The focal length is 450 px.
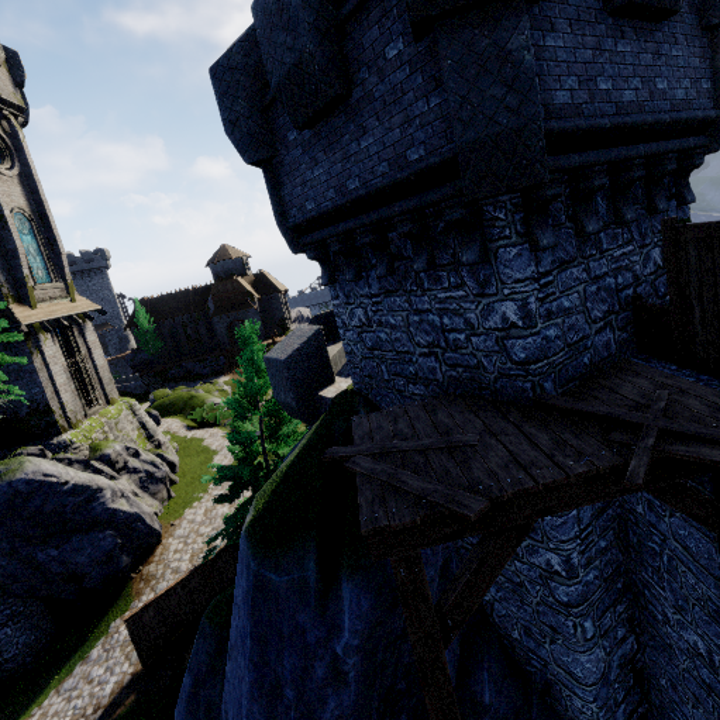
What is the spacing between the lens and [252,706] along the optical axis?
22.6 feet

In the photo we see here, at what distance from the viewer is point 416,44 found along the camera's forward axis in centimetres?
485

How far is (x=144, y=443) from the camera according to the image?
2853 cm

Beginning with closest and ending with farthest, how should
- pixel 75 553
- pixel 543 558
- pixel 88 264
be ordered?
pixel 543 558 → pixel 75 553 → pixel 88 264

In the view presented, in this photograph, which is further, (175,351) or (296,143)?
(175,351)

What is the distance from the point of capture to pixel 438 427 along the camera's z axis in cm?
593

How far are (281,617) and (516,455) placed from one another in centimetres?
420

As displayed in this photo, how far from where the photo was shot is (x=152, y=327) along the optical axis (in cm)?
6118

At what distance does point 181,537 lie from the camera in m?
22.3

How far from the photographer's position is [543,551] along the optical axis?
6588mm

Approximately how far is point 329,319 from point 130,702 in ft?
48.2

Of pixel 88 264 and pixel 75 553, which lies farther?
pixel 88 264

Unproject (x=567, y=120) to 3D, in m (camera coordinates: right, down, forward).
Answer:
(2.35, -2.72, 4.89)

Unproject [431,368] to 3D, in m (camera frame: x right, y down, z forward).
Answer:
(1.19, 0.13, 7.36)

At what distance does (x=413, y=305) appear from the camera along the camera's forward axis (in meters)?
7.21

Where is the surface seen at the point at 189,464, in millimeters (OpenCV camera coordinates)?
(-10808, 6582, 29568)

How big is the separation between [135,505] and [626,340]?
21318 millimetres

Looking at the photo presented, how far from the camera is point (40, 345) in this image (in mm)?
22497

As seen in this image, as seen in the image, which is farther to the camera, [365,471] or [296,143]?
[296,143]

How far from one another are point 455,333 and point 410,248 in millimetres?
1474

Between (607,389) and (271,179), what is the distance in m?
6.94

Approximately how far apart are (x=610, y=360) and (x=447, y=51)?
15.5 ft

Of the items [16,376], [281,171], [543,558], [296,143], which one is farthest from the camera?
[16,376]
